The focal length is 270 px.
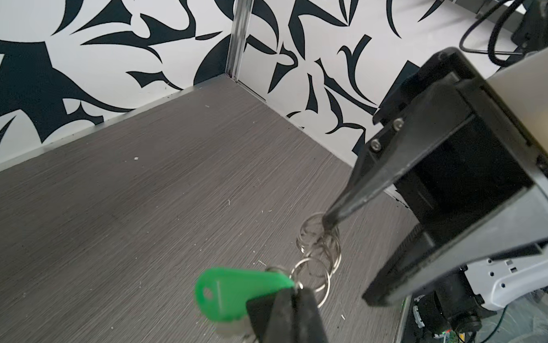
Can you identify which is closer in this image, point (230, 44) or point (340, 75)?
point (340, 75)

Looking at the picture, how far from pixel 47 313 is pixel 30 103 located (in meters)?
0.339

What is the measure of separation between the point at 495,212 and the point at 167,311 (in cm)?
45.5

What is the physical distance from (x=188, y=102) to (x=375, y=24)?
0.515 m

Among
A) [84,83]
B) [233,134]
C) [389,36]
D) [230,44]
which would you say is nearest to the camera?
[84,83]

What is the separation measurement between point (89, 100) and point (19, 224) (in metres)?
0.257

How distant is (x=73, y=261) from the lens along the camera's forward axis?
1.479 feet

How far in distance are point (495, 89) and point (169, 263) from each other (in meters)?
0.491

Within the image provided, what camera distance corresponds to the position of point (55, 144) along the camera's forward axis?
580 millimetres

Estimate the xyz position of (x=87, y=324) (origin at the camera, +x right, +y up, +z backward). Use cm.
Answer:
(-25.3, -19.2, -40.9)

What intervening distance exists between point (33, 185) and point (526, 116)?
2.161 feet

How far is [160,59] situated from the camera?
0.683 meters

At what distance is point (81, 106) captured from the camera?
1.941 feet

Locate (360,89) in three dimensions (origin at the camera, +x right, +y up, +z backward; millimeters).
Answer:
(236, 210, -708)

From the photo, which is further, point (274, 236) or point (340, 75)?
point (340, 75)

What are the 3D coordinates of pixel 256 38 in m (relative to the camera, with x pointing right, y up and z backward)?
(-0.053, 0.389, -0.826)

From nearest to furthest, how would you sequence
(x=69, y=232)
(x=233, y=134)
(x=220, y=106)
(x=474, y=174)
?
(x=474, y=174) → (x=69, y=232) → (x=233, y=134) → (x=220, y=106)

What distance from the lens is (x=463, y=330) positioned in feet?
1.466

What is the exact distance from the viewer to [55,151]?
0.556 m

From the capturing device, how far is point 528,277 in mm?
370

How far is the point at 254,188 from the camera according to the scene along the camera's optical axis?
0.629m

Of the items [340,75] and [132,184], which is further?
[340,75]

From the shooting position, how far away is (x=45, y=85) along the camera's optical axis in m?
0.516
